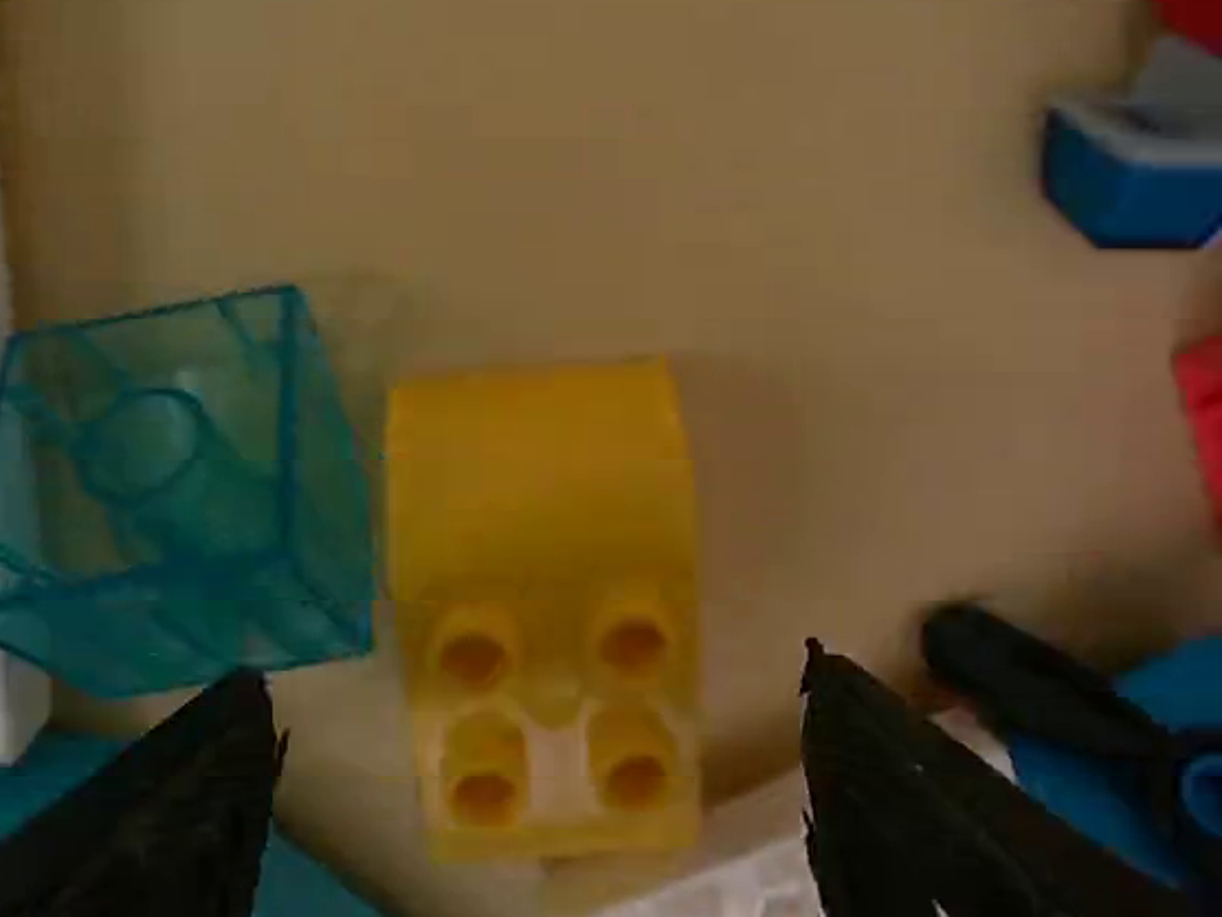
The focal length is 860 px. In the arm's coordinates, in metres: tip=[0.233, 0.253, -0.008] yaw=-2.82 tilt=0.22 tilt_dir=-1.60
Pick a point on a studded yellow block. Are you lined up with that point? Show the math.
Studded yellow block: at (541, 489)
Where the gripper would land: (542, 709)
Gap right in the picture ≈ 0.001 m
Gap up in the picture ≈ 0.025 m
Picture right, in the arm's axes = (cos(yaw), sin(yaw)) = (cos(-2.82), sin(-2.82)) = (-0.949, -0.316)
Picture up, in the arm's axes = (-sin(yaw), cos(yaw)) = (0.316, -0.949)
Move = gap right × picture right + gap up × picture up = 0.001 × (-0.949, -0.316) + 0.025 × (0.316, -0.949) = (0.007, -0.024) m
New position = tip + move = (0.233, 0.253) + (0.007, -0.024) = (0.240, 0.229) m
Distance to move = √(0.007² + (-0.024)²) = 0.025 m
Lined up (within 0.02 m)? 0.025 ≥ 0.02, so no
